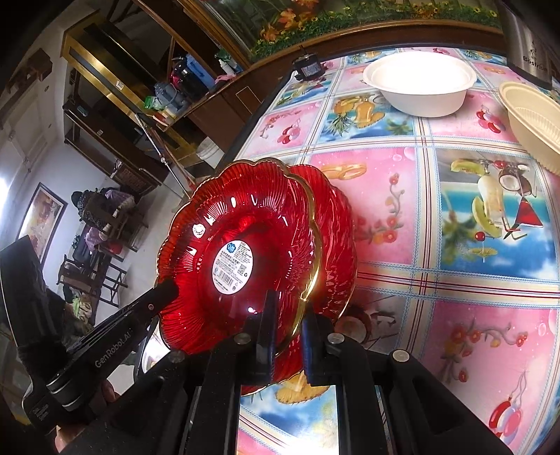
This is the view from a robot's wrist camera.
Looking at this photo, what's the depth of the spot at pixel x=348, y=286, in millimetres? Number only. 114
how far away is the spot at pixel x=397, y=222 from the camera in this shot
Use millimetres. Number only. 159
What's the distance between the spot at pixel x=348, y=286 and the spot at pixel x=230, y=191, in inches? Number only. 5.0
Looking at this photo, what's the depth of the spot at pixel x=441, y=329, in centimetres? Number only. 10.7
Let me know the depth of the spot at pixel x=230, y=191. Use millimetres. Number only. 182
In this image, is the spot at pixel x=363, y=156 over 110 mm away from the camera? Yes
